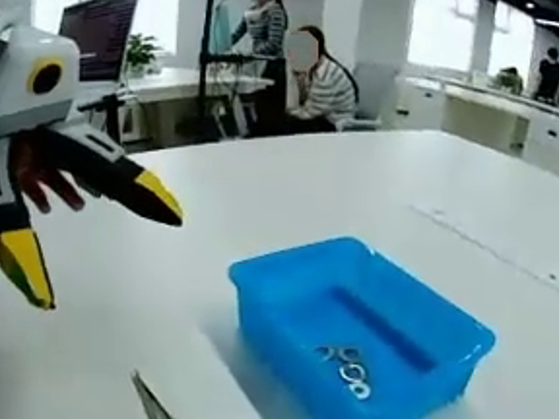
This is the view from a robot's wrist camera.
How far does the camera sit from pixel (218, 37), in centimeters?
188.8 cm

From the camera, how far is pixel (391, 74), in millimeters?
2384 mm

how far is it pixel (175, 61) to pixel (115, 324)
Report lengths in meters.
4.226 m

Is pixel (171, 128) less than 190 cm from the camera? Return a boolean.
false

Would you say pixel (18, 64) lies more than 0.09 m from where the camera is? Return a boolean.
true

